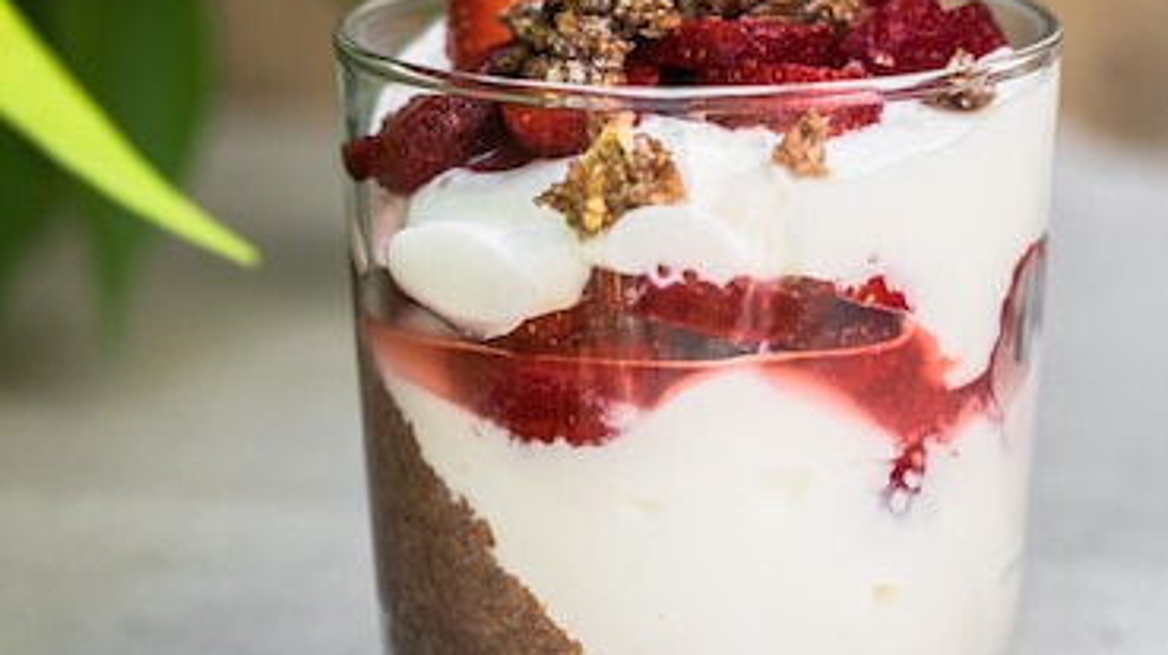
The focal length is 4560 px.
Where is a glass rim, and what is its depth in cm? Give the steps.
Position in the image: (694, 93)
Endpoints: (346, 61), (1055, 61)
Size in pixels = 1055 - 346 = 709 px
True size ≈ 8.3 cm
Distance = focal length × true size / size in pixels = 4560 × 8.3 / 709 = 53.4 cm
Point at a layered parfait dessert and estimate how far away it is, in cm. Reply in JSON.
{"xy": [694, 365], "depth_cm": 52.2}
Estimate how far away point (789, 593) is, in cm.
53.4
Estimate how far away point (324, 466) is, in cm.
69.6
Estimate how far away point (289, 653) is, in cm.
61.6
